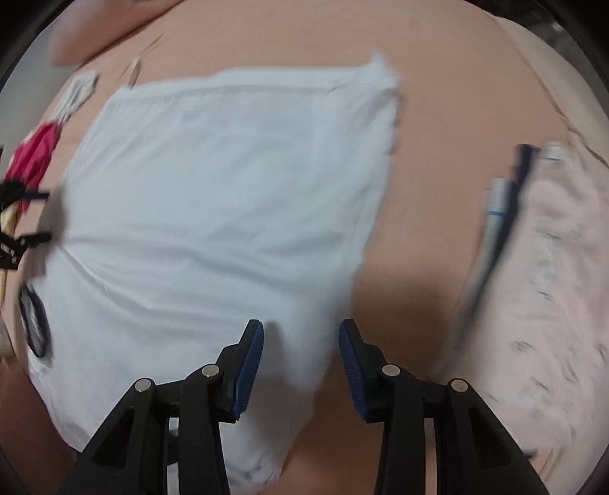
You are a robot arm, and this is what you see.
The camera depth at the surface at (305,282) is 12cm.
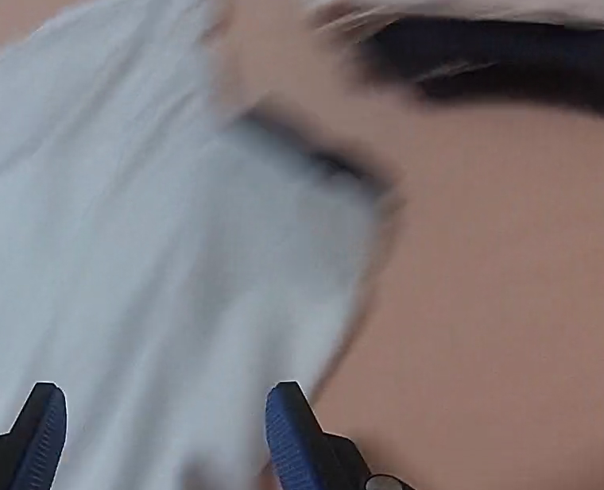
The camera depth at the surface at (375,452) is 16cm.
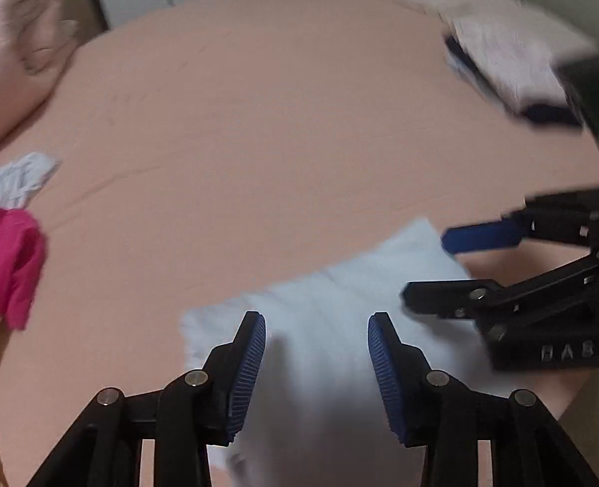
The camera depth at the surface at (391,227) is 24cm.
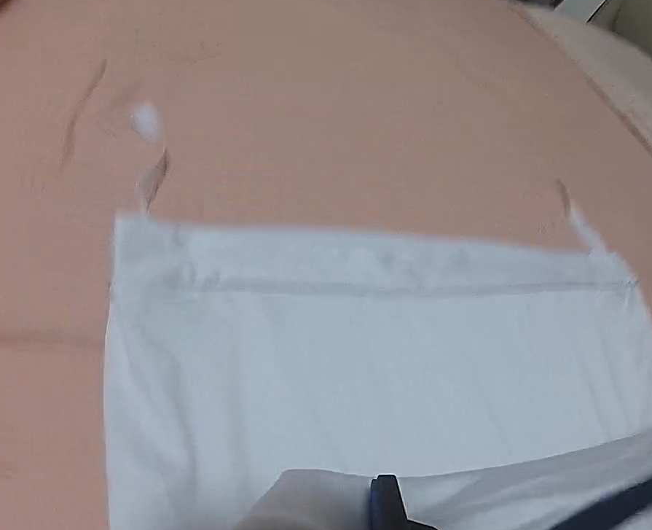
The camera depth at the surface at (282,412) is 18cm.
